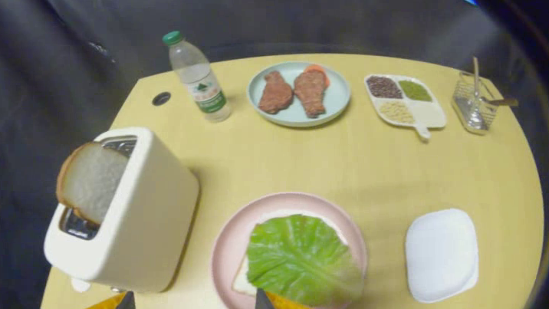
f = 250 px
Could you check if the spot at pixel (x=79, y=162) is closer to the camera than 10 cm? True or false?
False.

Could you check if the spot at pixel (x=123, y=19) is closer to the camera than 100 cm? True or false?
True.

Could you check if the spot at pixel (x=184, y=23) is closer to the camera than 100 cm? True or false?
True.

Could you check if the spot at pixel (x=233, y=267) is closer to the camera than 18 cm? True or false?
False.

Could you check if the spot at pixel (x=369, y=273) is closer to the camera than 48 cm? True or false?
True.

